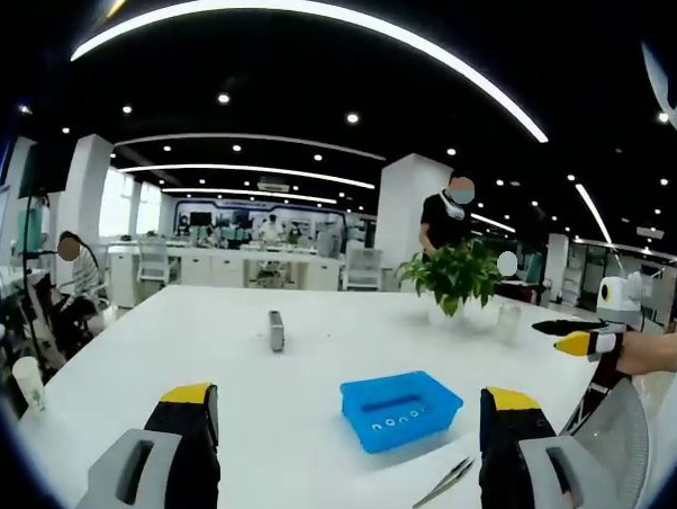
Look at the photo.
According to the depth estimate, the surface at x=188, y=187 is two hundred four inches from the camera.
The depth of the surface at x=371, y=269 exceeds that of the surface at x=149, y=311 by ninety-nine inches.
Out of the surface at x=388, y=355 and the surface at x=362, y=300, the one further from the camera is the surface at x=362, y=300.
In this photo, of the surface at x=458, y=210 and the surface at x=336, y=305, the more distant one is the surface at x=458, y=210.
